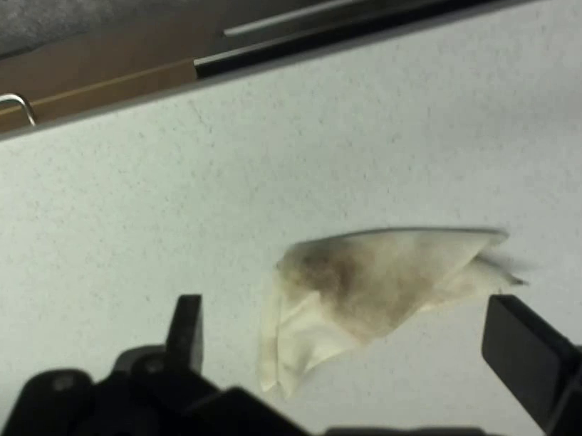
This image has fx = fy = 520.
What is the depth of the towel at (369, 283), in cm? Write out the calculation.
Actual size ≈ 22.2 cm
Edges: (260, 334), (488, 228)
Size in pixels = √((488 - 260)² + (334 - 228)²) = 251 px
Depth = focal length · actual size / size in pixels = 520 · 22.2 / 251 = 46.0 cm
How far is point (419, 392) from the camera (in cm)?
54.9
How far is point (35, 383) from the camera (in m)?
0.109
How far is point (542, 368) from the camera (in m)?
0.129
